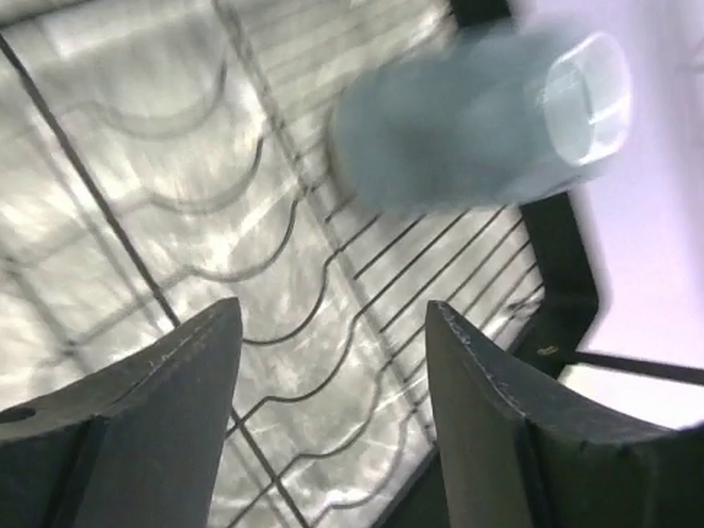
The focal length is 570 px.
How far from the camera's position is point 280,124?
0.299 meters

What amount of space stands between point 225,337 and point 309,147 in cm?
19.6

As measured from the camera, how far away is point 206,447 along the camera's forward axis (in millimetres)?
116

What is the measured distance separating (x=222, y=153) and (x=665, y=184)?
0.296 m

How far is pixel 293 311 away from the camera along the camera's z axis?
1.001 ft

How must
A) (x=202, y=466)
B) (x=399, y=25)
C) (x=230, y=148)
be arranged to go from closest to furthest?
(x=202, y=466) < (x=230, y=148) < (x=399, y=25)

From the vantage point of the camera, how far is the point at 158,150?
0.256m

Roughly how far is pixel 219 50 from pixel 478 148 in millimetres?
134

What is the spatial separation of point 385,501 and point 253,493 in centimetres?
8.0

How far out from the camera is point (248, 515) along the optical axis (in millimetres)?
288

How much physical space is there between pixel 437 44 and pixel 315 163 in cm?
14.0

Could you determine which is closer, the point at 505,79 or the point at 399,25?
the point at 505,79

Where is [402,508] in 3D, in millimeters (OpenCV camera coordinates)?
(28, 134, 317)

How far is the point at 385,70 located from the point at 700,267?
0.901ft

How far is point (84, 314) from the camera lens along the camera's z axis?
0.236 metres

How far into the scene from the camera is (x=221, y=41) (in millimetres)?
276

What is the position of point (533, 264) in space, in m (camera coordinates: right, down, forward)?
(0.134, 0.000, 0.422)

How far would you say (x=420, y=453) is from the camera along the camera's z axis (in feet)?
1.151

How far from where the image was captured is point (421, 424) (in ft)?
1.201

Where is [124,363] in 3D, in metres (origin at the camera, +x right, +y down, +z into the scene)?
(-0.040, 0.017, 0.099)

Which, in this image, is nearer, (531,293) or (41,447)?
(41,447)

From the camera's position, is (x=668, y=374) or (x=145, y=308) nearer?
(x=145, y=308)

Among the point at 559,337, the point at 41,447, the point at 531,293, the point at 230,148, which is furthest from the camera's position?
the point at 531,293
